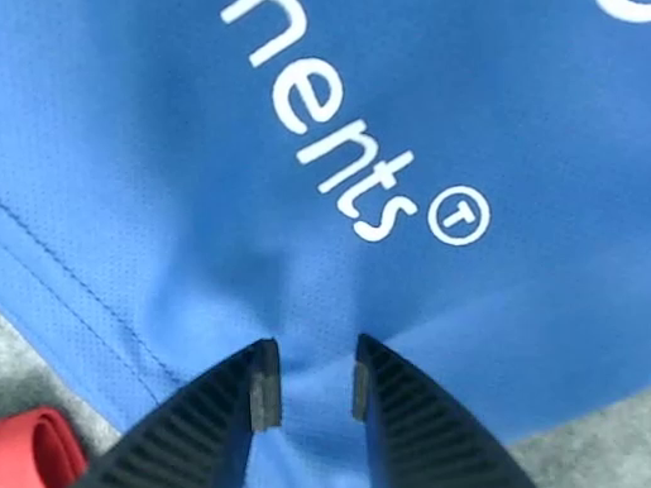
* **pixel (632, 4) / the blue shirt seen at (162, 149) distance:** 96 millimetres
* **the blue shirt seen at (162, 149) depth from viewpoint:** 116 millimetres
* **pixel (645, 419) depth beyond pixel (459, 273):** 26 millimetres
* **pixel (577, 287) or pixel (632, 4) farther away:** pixel (577, 287)
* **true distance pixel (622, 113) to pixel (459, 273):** 47 millimetres
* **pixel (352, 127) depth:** 121 millimetres
